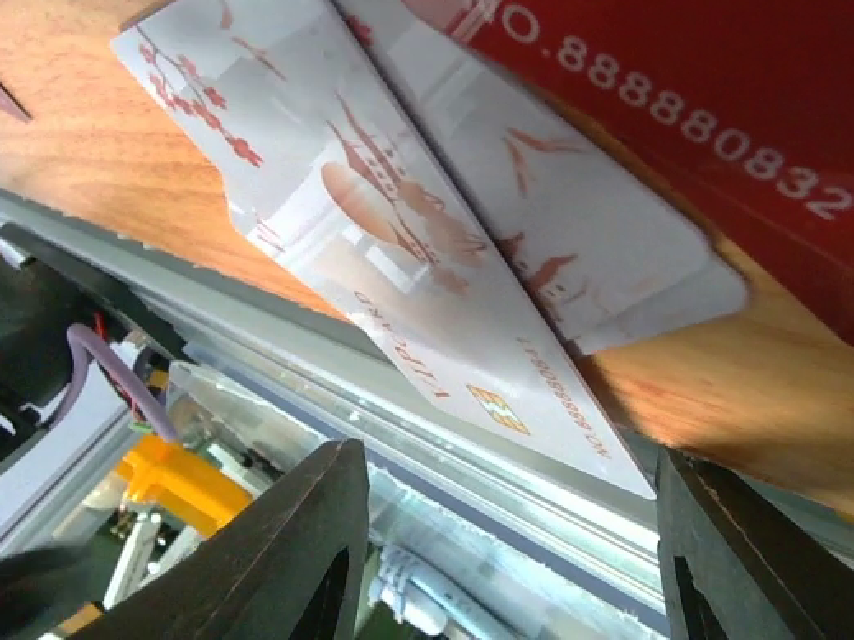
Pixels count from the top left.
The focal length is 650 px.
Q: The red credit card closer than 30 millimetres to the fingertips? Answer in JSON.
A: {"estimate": false}
